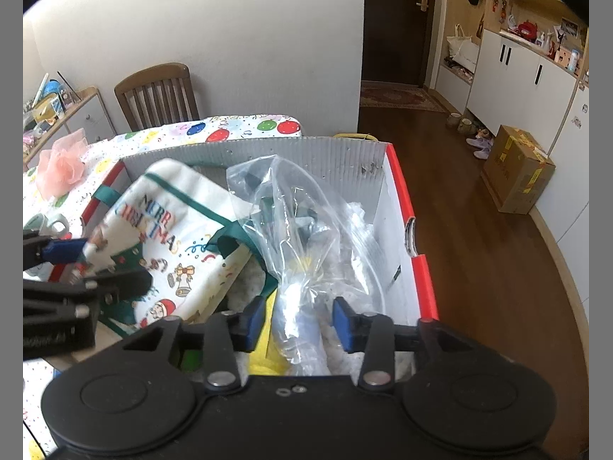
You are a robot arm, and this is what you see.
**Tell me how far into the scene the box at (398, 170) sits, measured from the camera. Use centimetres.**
18.3 centimeters.

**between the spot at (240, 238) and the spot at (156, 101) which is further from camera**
The spot at (156, 101).

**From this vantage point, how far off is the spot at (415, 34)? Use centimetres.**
183.0 centimeters.

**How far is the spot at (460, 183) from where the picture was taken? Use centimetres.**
139.7 centimeters.

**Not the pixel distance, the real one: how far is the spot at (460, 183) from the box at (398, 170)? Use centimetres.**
155.6 centimeters.

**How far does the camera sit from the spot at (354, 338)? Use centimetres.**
9.1 centimeters.

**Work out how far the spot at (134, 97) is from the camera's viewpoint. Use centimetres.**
93.6 centimeters.

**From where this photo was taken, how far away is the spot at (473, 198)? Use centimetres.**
131.5 centimeters.

